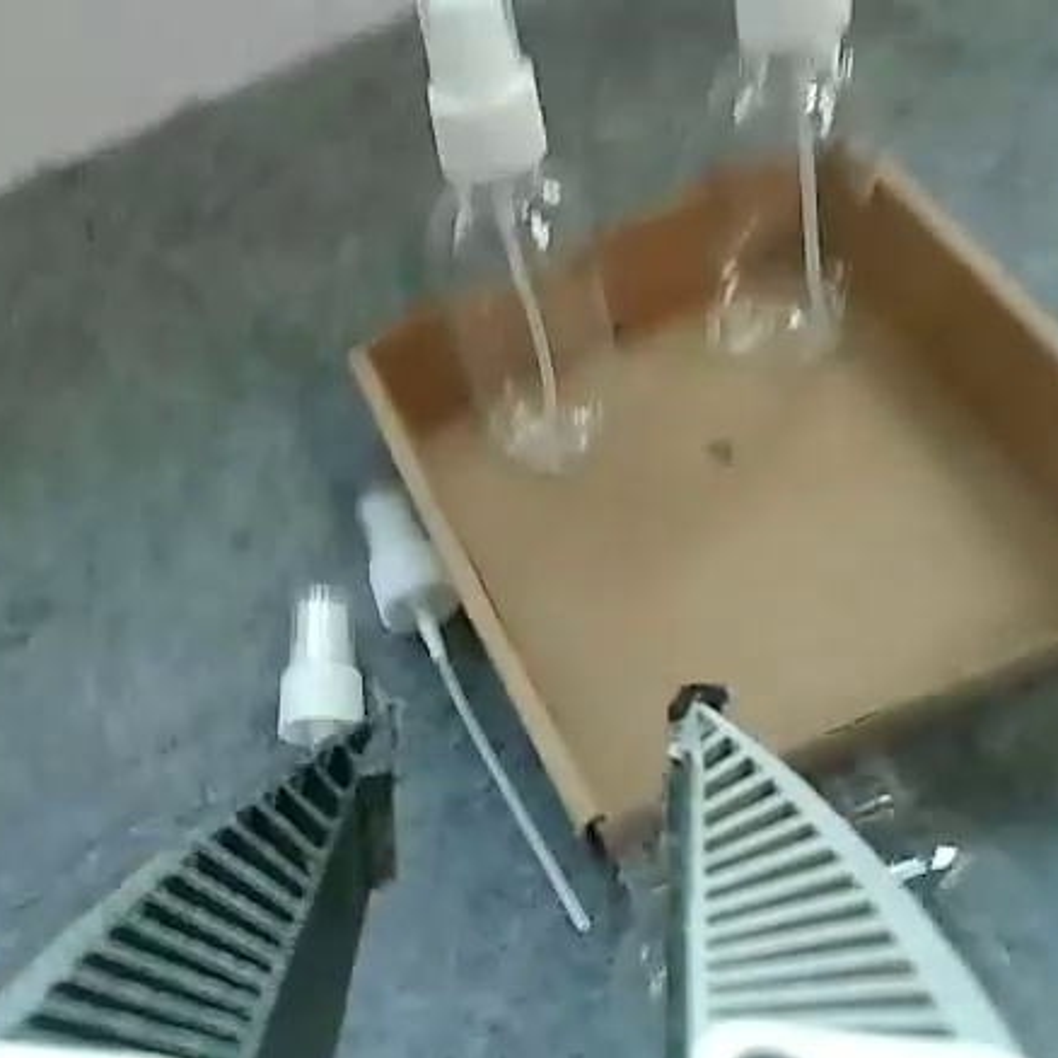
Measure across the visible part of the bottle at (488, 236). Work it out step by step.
Real size: about 3.7 cm
Endpoints: (430, 248), (589, 217)
Apparent size = sqrt((589 - 430)^2 + (248 - 217)^2) = 162 px
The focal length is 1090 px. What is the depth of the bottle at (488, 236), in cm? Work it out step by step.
Depth = focal length * real size / apparent size = 1090 * 3.7 / 162 = 24.9 cm
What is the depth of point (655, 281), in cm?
32.4
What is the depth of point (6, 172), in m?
0.433
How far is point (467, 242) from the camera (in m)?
0.245
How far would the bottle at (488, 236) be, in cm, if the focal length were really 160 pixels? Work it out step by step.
Depth = focal length * real size / apparent size = 160 * 3.7 / 162 = 3.7 cm
